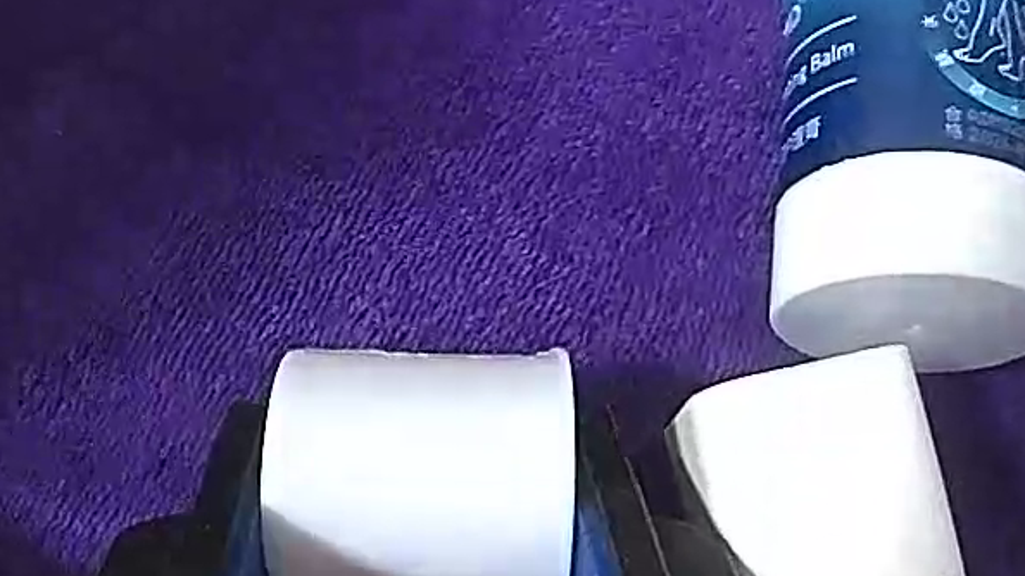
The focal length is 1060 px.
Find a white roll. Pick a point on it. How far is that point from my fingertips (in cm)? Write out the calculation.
Where the fingertips would meet: at (427, 462), depth ≈ 12.9 cm
White roll: at (411, 476), depth ≈ 10.1 cm
Forward = object depth - fingertip depth = 10.1 - 12.9 = -2.8 cm
Right of the fingertips ≈ -0.2 cm
Down from the fingertips ≈ -0.6 cm
Straight-line distance = √(forward² + right² + down²) = √((-2.8)² + (-0.2)² + (-0.6)²) = 2.9 cm
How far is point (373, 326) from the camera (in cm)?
13.6
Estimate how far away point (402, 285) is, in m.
0.138
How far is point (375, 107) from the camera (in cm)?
14.9
